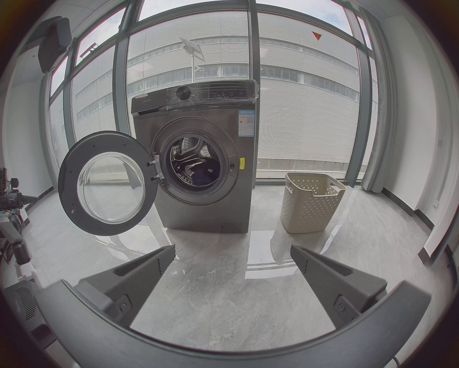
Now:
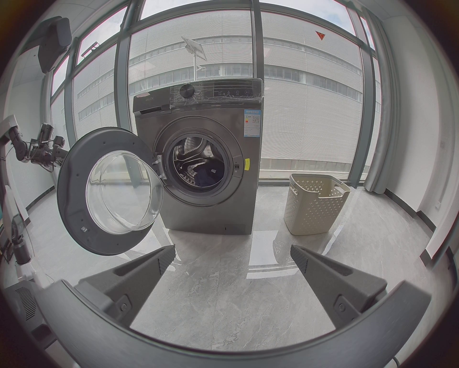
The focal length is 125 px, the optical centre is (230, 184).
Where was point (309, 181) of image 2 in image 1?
[305, 180]
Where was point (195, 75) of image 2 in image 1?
[193, 76]
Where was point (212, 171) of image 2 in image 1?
[209, 170]
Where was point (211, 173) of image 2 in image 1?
[208, 172]
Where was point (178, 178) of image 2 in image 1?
[175, 177]
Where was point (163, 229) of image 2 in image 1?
[161, 228]
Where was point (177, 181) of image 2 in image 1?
[174, 181]
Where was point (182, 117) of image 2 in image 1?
[179, 118]
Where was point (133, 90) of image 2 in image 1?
[132, 90]
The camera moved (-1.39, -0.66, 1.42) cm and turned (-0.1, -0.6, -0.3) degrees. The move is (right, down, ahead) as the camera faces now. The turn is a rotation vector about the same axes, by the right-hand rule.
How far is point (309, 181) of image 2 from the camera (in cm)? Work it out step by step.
Match in image 1: (305, 180)
Lens distortion: too large to triangulate
Depth by eye ≈ 80.0 cm
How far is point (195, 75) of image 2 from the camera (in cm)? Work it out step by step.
Match in image 1: (193, 76)
Lens distortion: too large to triangulate
Depth by eye ≈ 94.2 cm
